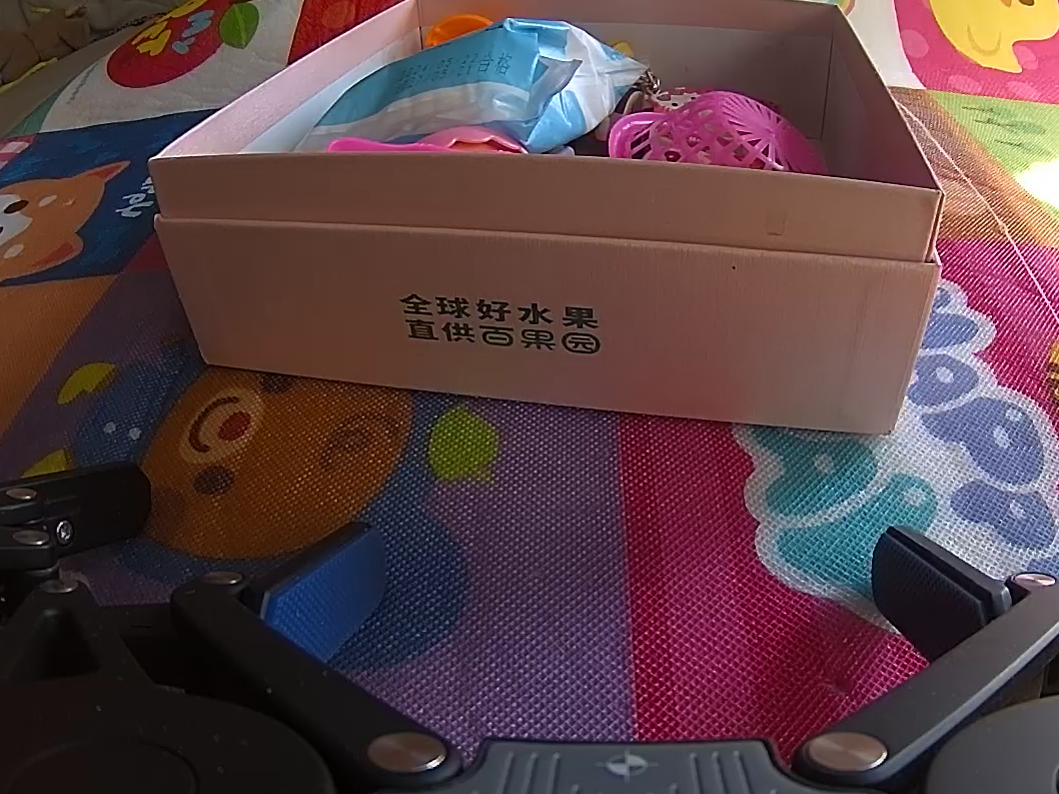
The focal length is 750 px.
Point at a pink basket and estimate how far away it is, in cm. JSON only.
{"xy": [715, 127], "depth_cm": 21.1}
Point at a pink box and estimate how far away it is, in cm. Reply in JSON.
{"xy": [559, 280], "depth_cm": 16.6}
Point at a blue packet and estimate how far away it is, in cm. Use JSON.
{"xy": [537, 81], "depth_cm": 21.0}
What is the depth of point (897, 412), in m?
0.177
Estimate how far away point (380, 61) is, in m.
0.287
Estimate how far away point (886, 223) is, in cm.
14.9
